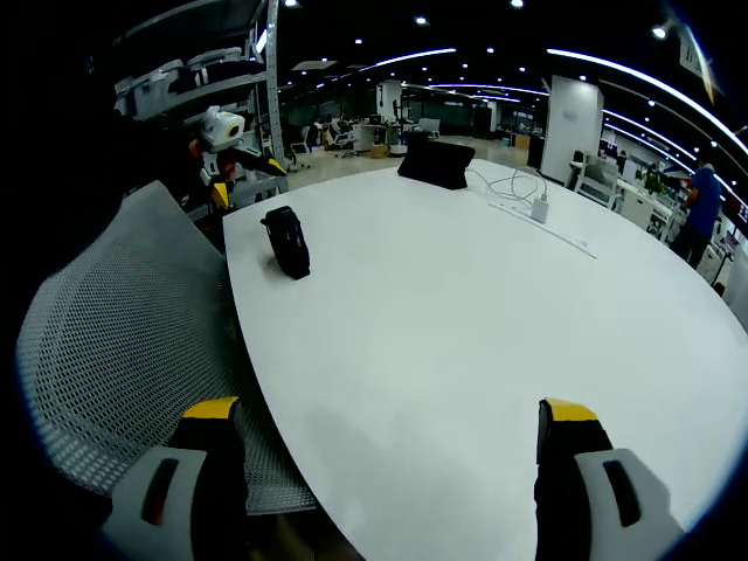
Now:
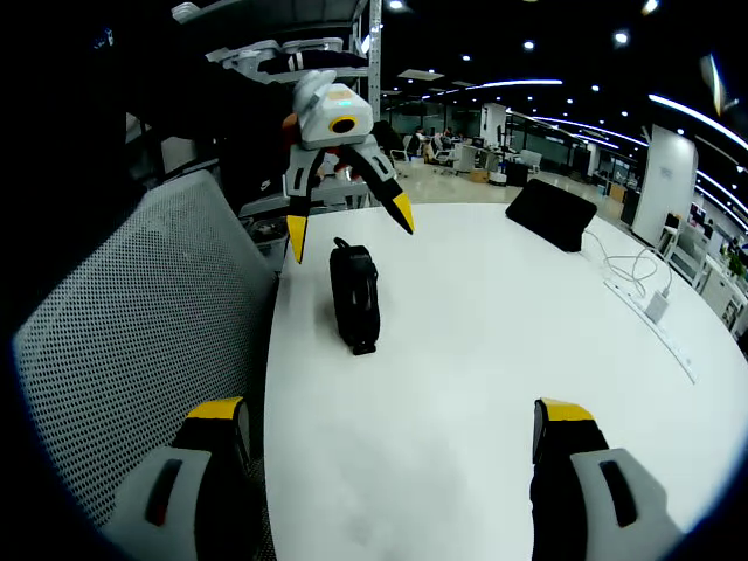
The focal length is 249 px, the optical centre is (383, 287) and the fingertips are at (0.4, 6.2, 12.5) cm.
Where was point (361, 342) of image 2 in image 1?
[298, 271]
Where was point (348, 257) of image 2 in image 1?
[279, 213]
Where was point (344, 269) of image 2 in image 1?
[276, 219]
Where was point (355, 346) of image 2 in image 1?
[295, 275]
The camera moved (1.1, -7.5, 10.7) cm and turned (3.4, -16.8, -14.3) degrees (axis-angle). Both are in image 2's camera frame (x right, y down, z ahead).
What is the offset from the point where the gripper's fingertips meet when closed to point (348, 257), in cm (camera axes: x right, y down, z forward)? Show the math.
Same point in image 1: (279, 213)
Lens distortion: too large to triangulate
Depth by eye: about 24.1 cm
Right of the camera = (x - centre x) * depth / focal length = (348 - 383) * 24.1 / 249 = -3.4 cm
Down from the camera = (y - centre y) * depth / focal length = (257 - 287) * 24.1 / 249 = -2.9 cm
From the fingertips = (right, down, depth) - fingertips = (-3.4, -2.9, 24.1) - (0.4, 6.2, 12.5) = (-3.8, -9.1, 11.6) cm
Is that point where the fingertips would close? no
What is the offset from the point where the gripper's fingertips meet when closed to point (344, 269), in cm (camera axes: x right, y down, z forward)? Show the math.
Same point in image 1: (276, 219)
Lens distortion: too large to triangulate
Depth by eye: about 23.6 cm
Right of the camera = (x - centre x) * depth / focal length = (344 - 383) * 23.6 / 249 = -3.7 cm
Down from the camera = (y - centre y) * depth / focal length = (269 - 287) * 23.6 / 249 = -1.7 cm
From the fingertips = (right, down, depth) - fingertips = (-3.7, -1.7, 23.6) - (0.4, 6.2, 12.5) = (-4.1, -7.9, 11.1) cm
Is that point where the fingertips would close? no
